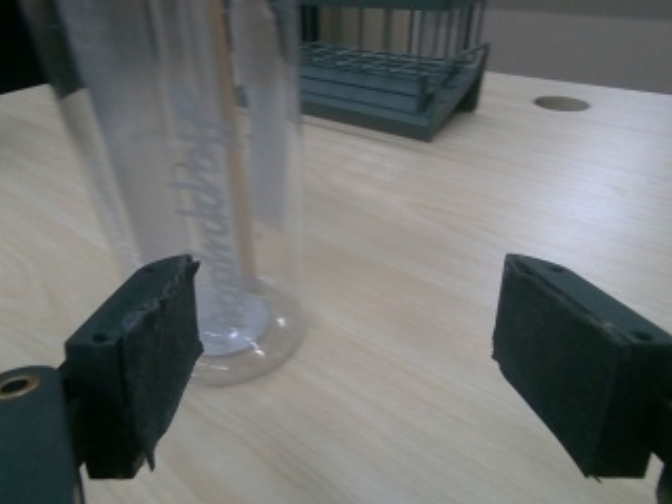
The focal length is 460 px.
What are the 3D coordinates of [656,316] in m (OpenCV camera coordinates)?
(0.146, 0.029, 0.218)

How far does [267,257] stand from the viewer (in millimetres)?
166

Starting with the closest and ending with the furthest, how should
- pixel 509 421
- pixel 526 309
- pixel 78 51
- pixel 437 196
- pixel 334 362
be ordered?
pixel 526 309 → pixel 78 51 → pixel 509 421 → pixel 334 362 → pixel 437 196

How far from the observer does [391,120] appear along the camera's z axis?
39.4 centimetres

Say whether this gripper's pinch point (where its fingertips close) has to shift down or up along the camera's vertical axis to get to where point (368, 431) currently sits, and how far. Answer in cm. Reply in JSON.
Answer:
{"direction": "down", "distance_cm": 5.8}

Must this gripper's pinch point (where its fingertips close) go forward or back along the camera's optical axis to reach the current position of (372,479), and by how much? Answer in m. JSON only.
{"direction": "forward", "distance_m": 0.037}

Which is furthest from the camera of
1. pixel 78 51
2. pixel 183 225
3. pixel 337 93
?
pixel 337 93

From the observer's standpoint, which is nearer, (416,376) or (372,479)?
(372,479)

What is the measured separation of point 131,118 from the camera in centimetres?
12.3

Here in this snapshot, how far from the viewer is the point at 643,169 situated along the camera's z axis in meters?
0.347

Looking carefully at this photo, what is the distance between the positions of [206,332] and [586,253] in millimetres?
209

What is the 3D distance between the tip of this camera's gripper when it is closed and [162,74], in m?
0.072

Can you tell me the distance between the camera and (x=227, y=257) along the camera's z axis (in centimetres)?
15.3

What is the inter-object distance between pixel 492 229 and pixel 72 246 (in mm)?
248

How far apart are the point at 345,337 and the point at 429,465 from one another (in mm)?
64

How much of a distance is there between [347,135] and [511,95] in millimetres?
206

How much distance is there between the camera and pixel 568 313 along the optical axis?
0.259 ft

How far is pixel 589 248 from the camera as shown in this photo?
0.261m

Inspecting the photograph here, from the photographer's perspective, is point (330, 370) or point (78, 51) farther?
point (330, 370)

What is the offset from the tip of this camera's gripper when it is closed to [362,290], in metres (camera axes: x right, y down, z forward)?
(0.011, 0.013, 0.116)

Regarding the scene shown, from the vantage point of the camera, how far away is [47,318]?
20.9 cm

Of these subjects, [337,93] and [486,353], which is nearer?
[486,353]

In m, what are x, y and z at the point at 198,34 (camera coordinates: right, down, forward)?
(-0.036, -0.057, 0.117)

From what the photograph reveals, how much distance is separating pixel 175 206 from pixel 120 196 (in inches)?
0.67

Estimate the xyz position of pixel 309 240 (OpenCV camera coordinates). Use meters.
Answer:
(-0.016, -0.007, 0.265)

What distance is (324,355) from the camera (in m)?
0.192

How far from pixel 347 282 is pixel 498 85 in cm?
39.2
